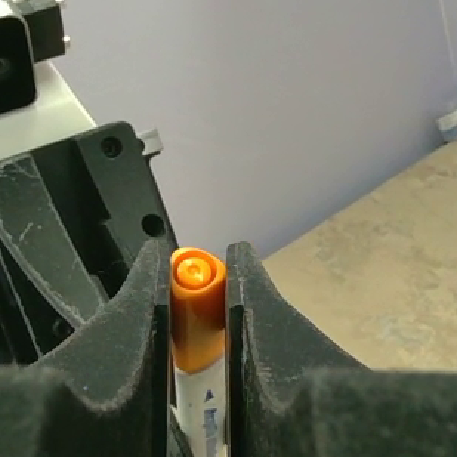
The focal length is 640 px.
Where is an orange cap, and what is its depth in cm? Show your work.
Pixel: (197, 269)
Edges: (198, 249), (198, 370)
Span in pixels = 370 - 249 = 121 px
Actual span ≈ 2.5 cm
Distance from the camera = focal length × actual span / span in pixels = 640 × 2.5 / 121 = 13.2 cm
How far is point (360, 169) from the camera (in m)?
0.937
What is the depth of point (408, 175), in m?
0.893
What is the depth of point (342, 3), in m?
0.837
